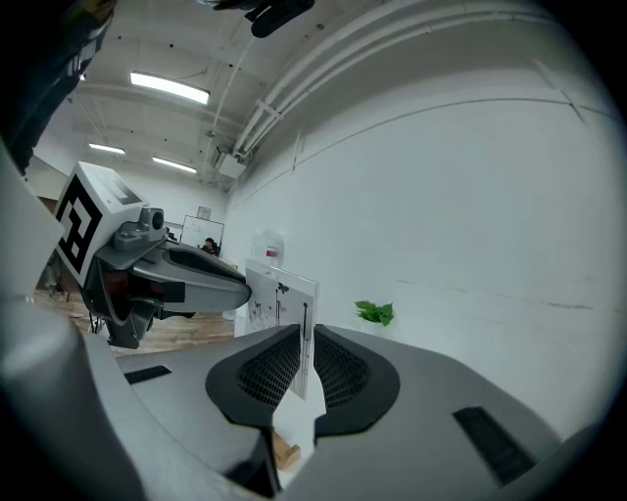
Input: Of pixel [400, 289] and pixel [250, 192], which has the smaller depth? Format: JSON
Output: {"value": "pixel [400, 289]"}
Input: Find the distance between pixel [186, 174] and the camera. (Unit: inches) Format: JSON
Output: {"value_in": 148.8}
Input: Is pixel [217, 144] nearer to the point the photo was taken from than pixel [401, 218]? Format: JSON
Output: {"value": false}
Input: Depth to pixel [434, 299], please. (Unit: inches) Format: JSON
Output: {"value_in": 19.7}
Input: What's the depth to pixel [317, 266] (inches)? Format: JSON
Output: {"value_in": 41.5}
